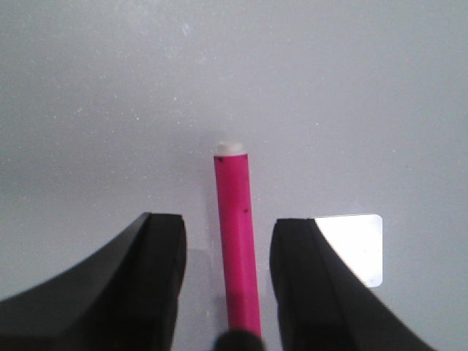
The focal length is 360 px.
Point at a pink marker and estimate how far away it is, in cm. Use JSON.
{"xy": [231, 160], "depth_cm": 15.8}
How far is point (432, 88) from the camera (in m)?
0.181
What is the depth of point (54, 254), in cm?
17.0
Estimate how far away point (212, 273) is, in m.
0.177
